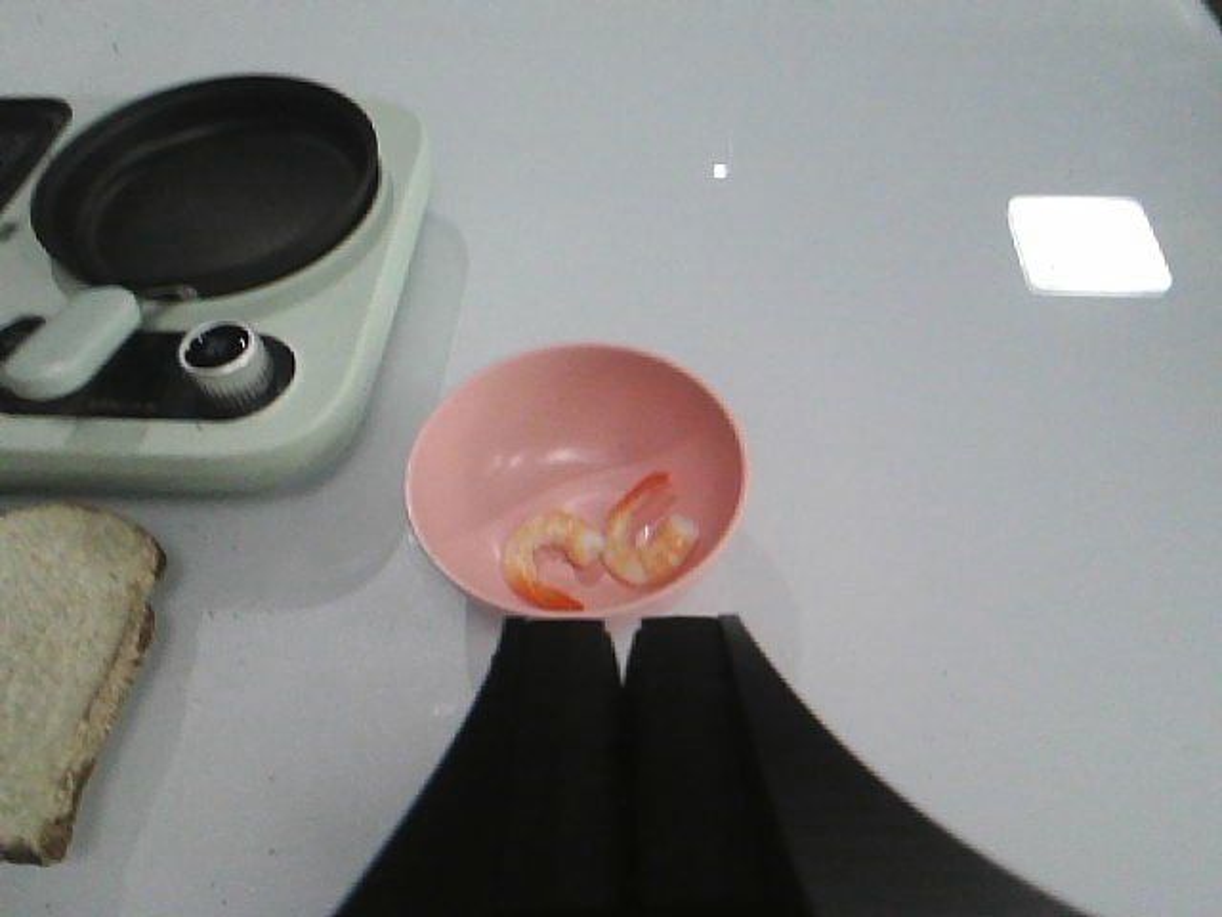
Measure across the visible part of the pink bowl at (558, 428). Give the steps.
Actual size ≈ 13.3 cm
Edge pixels: (405, 480), (745, 480)
Apparent size = 745 − 405 = 340 px
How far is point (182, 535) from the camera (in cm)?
42.5
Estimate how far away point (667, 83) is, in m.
0.632
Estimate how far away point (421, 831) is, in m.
0.077
